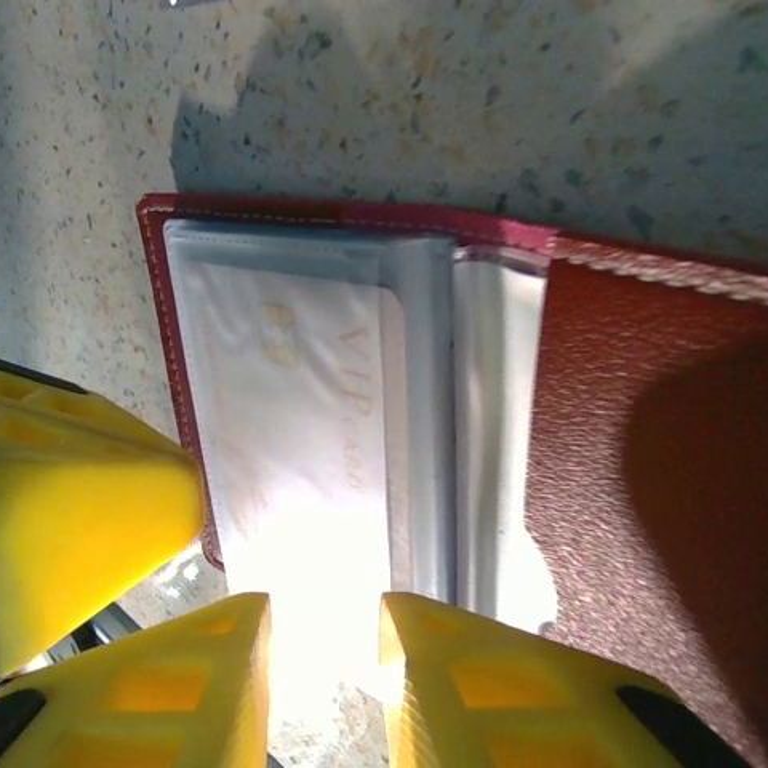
Prompt: If this photo were cut into a left photo and a right photo, which one, left or right, would the red grained-leather card holder at (664, 448) mostly be missing from?
Response: left

Prompt: If you cut the photo in half but wanted to keep the part of the red grained-leather card holder at (664, 448), which half would you keep, left or right?
Response: right

